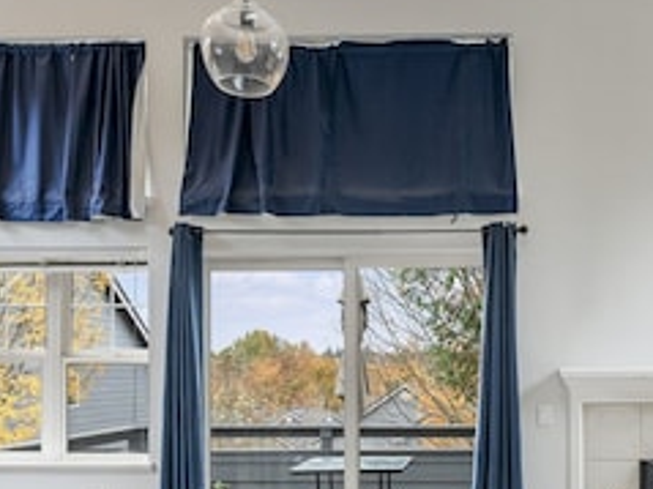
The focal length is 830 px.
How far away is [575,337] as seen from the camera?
14.4 ft

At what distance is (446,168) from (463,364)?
1099 mm

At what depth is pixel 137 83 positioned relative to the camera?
5082 millimetres

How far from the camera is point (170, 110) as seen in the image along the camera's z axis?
5061 millimetres

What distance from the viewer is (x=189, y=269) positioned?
4768 millimetres

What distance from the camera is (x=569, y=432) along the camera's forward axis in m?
4.29

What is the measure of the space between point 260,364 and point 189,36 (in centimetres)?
187

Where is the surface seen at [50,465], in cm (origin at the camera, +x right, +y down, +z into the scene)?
(-151, 127, 492)

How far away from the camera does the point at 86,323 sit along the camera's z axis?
5.14 m

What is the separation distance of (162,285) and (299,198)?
92cm

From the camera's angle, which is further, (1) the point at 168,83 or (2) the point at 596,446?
(1) the point at 168,83

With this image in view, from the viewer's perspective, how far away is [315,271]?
4.86 metres

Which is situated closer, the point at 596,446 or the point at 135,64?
the point at 596,446

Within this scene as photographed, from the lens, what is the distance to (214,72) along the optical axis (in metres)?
2.96

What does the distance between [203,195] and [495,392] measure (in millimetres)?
1939

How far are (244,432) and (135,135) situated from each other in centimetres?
176

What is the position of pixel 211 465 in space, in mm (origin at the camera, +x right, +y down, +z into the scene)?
(-635, 1280, 4825)

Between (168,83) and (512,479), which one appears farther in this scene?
(168,83)

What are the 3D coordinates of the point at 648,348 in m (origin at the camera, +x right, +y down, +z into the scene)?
(1.77, 0.56, 4.28)

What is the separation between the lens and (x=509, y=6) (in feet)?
15.4

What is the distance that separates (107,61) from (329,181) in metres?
1.40
